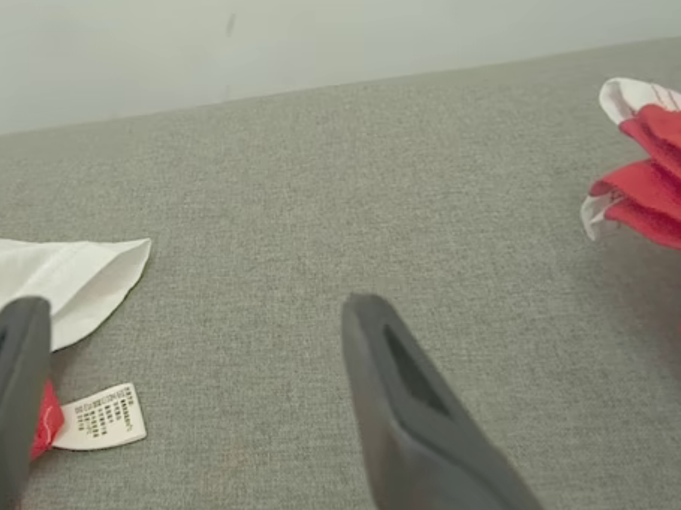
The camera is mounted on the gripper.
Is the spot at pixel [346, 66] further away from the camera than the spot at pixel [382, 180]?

yes

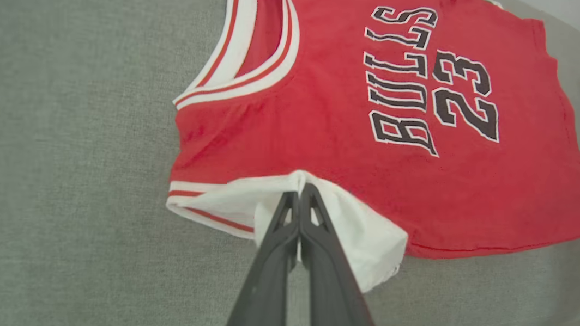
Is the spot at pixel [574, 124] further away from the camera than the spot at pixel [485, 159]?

yes

